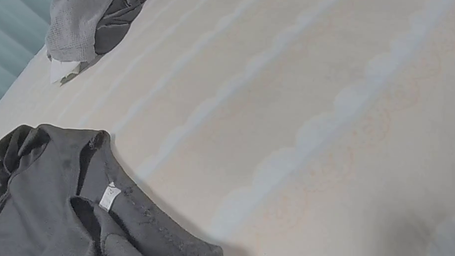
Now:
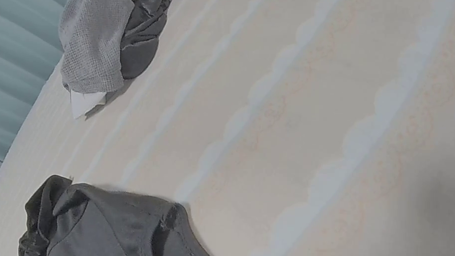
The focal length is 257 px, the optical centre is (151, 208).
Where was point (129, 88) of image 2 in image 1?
[98, 61]
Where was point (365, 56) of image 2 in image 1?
[249, 34]
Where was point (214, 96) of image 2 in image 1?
[150, 64]
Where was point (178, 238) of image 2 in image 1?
[100, 154]
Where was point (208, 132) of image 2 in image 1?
[138, 88]
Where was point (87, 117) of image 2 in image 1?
[61, 83]
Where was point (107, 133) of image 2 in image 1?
[73, 94]
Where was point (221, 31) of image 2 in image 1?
[170, 21]
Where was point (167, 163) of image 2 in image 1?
[107, 110]
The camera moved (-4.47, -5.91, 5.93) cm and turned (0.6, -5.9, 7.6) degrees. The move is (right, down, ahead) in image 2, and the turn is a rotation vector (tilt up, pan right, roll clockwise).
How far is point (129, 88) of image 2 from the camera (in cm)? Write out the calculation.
Same point in image 1: (98, 61)
Lens distortion: too large to triangulate
Depth ≈ 31.2 cm
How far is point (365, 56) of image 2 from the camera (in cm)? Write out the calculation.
Same point in image 1: (249, 34)
Lens distortion: too large to triangulate
Depth ≈ 10.5 cm
